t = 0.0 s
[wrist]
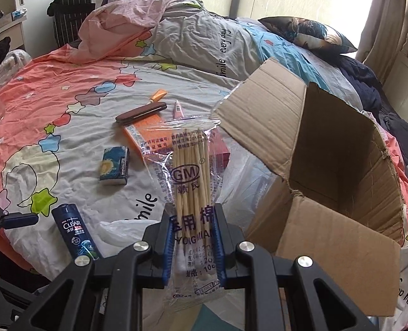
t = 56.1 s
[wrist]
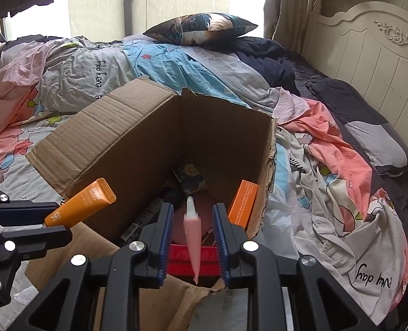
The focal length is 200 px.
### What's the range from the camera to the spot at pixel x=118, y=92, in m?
0.261 m

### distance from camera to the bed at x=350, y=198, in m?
0.300 m

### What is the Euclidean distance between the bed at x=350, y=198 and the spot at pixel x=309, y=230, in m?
0.108 m

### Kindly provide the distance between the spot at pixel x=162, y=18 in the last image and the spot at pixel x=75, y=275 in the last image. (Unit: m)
1.456 m

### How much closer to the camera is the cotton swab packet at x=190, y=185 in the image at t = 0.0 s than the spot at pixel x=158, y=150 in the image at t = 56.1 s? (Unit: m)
0.189 m

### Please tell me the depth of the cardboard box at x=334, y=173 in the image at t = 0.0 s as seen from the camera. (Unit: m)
0.360 m

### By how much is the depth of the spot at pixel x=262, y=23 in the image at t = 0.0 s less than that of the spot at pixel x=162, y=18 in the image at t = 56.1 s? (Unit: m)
0.320 m

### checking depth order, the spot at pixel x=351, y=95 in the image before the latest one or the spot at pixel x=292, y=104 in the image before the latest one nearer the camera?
The spot at pixel x=292, y=104 in the image before the latest one

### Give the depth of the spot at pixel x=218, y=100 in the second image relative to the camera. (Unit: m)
0.293 m

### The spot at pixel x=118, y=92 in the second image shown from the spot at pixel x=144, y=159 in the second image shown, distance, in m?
0.113 m

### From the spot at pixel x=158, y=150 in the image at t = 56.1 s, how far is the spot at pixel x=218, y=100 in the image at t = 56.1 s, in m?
0.125 m

